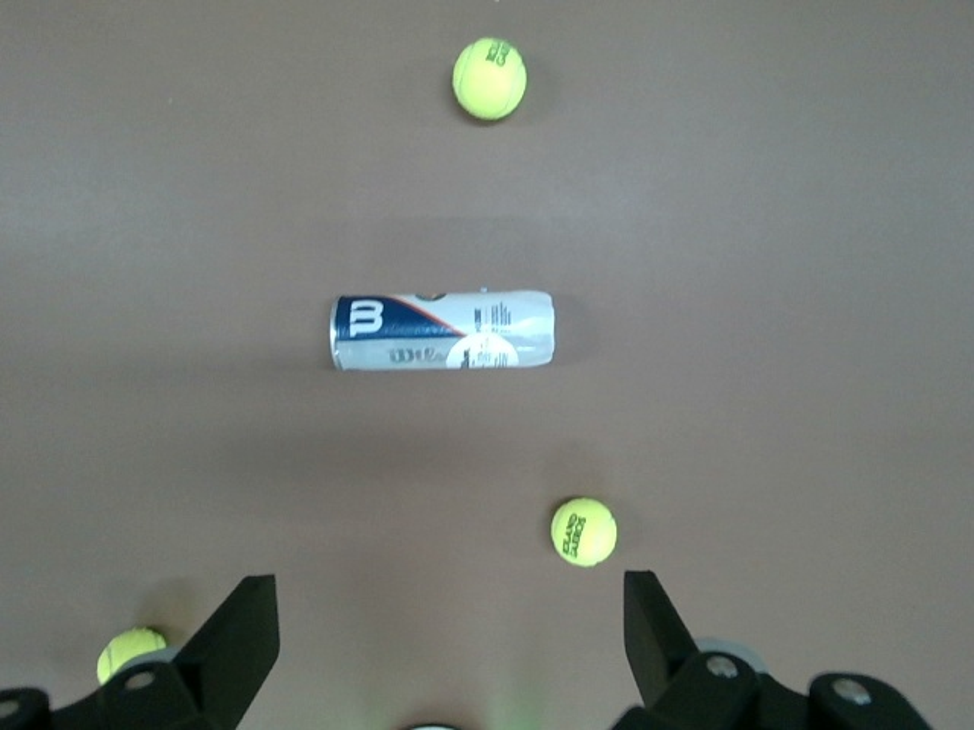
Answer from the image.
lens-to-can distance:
21.7 inches
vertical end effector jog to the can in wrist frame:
1.9 inches up
